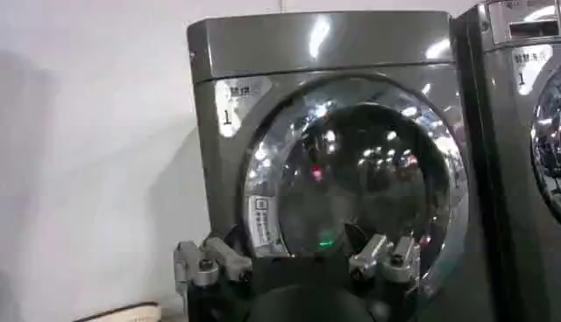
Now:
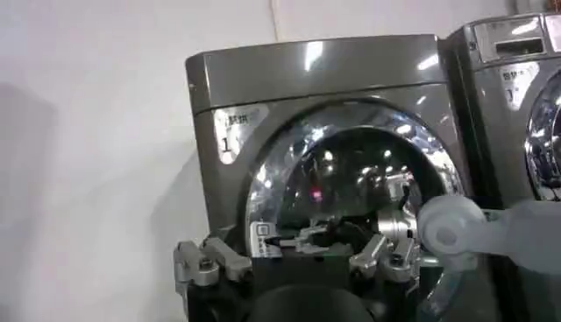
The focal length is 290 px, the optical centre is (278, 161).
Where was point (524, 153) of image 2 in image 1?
[530, 140]
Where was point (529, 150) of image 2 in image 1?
[534, 138]
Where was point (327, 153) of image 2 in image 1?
[329, 131]
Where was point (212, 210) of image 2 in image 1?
[211, 183]
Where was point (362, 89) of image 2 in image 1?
[368, 66]
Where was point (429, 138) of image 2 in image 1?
[435, 120]
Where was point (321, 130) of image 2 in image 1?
[324, 107]
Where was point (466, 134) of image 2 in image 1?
[472, 118]
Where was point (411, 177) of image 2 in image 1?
[414, 161]
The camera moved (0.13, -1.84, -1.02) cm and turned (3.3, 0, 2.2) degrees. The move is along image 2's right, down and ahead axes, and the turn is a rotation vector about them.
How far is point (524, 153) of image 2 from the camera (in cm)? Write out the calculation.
Same point in image 1: (530, 140)
Lens distortion: small
Corrected for the turn = (530, 140) rotated by (-3.3, 0, -2.2) degrees = (528, 147)
Shift in y = 147 - 153 = -6 px, too small to triangulate
Depth by eye ≈ 75.7 cm
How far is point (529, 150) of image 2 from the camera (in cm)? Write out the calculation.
Same point in image 1: (534, 138)
Lens distortion: small
Corrected for the turn = (534, 138) rotated by (-3.3, 0, -2.2) degrees = (532, 145)
Shift in y = 145 - 150 = -5 px, too small to triangulate
Depth by eye ≈ 75.7 cm
